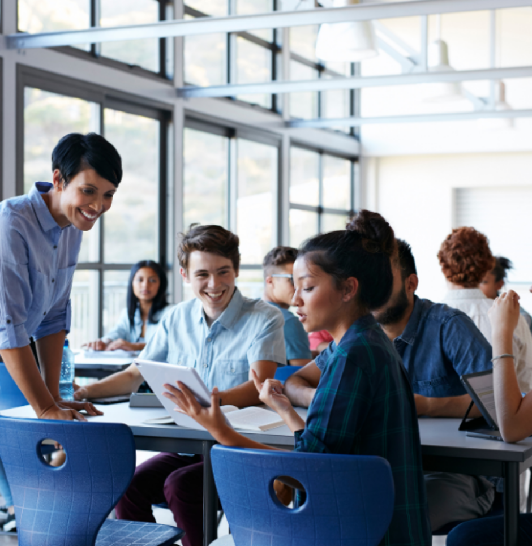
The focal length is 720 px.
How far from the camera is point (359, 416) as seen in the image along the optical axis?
1448mm

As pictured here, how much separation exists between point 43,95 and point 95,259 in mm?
1259

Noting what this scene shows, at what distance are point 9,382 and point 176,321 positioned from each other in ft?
2.14

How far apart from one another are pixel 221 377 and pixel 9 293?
2.65 ft

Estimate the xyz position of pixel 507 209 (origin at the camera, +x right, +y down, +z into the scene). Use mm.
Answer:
(3202, -846, 9539)

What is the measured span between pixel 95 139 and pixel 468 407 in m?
1.32

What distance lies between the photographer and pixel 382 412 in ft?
4.83

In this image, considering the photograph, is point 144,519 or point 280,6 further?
point 280,6

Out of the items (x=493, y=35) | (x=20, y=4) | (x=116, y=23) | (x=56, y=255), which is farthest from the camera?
(x=493, y=35)

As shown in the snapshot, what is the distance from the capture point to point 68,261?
2.31 metres

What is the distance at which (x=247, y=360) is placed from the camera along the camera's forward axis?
99.0 inches

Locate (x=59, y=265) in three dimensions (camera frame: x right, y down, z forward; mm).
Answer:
(-653, -25, 2275)

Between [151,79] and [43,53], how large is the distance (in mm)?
1341

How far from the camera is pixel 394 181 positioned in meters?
10.0

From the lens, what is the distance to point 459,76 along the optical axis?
17.1 ft

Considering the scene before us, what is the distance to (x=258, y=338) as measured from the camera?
8.17 ft

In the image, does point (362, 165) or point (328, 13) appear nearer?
point (328, 13)

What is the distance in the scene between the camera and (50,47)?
4.83m

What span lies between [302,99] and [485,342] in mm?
7116

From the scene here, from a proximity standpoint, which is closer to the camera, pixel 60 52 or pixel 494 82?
pixel 60 52

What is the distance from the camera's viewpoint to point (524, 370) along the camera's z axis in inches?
115

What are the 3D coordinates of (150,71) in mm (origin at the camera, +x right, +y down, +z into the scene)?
(-974, -1709, 6098)

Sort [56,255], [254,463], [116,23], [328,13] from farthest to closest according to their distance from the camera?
[116,23] > [328,13] > [56,255] > [254,463]
